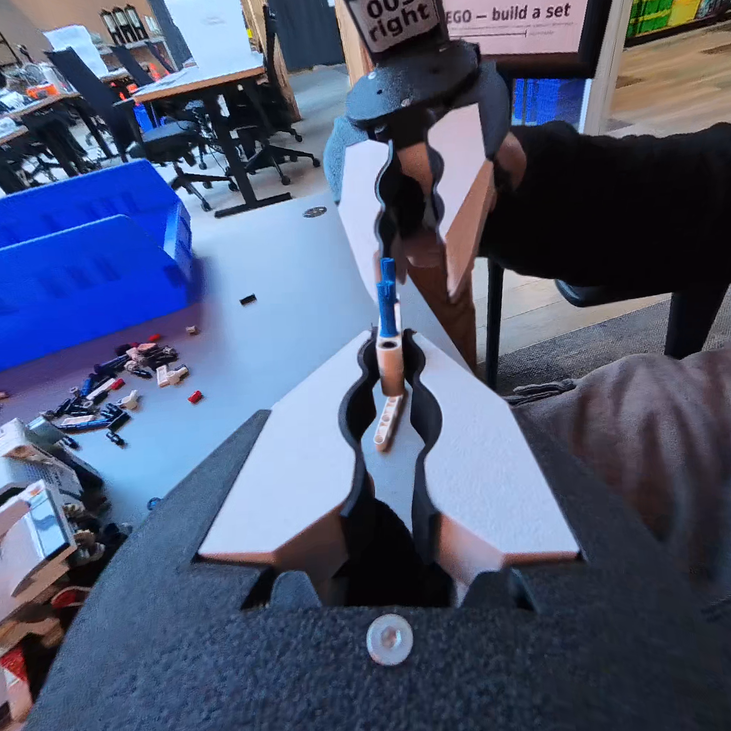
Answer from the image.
Relative to the camera, the surface at 187,571 sits at a depth of 2.5 inches.
Comparing the surface at 321,251 and the surface at 186,78, the more distant object is the surface at 186,78.
The distance separating the surface at 44,593 and the surface at 48,111 is roughly 205.4 inches.
The surface at 725,642 lies at roughly 9.5 inches from the camera.
The estimated distance from the surface at 321,251 to the surface at 186,78 is 113.9 inches.
Between the surface at 44,593 and the surface at 48,111, the one more in the foreground is the surface at 44,593.
